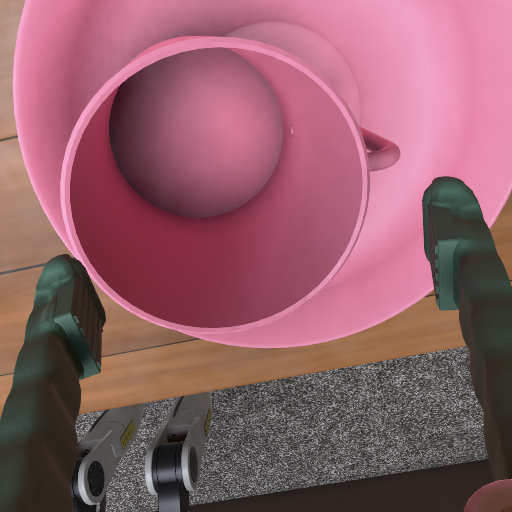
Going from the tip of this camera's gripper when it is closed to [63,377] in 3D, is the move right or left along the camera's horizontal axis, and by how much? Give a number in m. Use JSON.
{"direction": "left", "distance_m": 0.053}

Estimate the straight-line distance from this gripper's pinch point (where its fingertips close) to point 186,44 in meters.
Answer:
0.092

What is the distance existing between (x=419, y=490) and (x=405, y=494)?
0.052 m

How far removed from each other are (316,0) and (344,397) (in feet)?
4.577

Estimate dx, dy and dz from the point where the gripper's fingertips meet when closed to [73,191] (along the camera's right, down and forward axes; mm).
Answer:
(-86, -29, 41)

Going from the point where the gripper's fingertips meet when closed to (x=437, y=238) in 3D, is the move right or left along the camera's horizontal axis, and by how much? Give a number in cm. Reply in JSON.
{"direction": "right", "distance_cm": 5.3}

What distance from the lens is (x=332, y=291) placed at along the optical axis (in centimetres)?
40.8

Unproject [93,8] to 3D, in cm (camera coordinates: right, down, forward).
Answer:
(-10.8, -16.4, 30.7)

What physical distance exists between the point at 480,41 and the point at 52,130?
0.980ft

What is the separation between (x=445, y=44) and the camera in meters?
0.333

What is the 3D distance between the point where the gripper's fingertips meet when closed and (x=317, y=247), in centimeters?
10.7

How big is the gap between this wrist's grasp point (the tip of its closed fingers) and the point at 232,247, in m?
0.168

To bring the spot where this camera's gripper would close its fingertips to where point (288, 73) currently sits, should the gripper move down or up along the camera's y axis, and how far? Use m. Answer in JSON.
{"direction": "up", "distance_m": 0.097}

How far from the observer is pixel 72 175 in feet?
0.692

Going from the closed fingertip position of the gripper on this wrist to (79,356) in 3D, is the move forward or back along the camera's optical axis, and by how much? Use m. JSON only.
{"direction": "back", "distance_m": 0.029}

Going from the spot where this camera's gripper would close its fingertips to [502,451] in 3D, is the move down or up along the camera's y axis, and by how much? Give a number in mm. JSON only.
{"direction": "down", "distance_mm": 34}

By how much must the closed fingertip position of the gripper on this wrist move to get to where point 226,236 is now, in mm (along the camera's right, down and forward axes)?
(-23, -14, 185)

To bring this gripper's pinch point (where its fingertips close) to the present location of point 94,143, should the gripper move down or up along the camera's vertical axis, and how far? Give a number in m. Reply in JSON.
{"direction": "up", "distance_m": 0.067}

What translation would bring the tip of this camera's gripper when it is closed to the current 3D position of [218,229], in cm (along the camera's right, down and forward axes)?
(-3.0, -2.1, 19.9)

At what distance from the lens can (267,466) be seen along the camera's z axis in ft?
5.549
